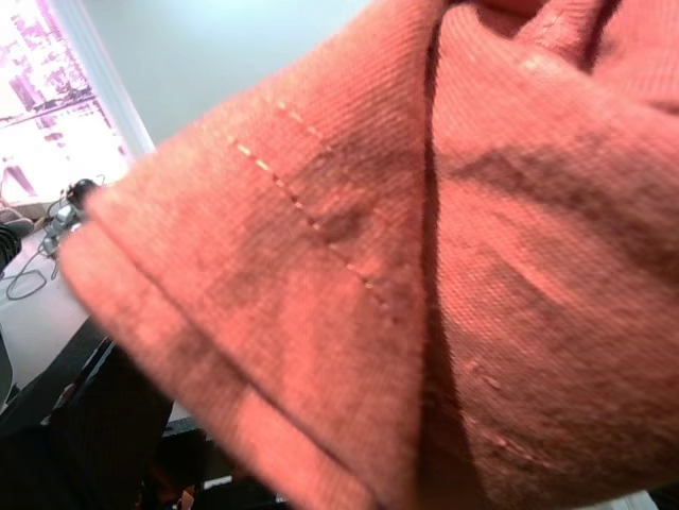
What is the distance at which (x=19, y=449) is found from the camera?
55mm

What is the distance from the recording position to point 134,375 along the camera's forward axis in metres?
0.074

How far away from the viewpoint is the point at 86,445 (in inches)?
2.42

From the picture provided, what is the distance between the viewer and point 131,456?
0.236 feet

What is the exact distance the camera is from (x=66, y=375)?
62mm

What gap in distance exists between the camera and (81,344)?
69 millimetres

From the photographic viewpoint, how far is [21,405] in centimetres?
5.7

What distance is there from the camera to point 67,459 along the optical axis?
5.9cm
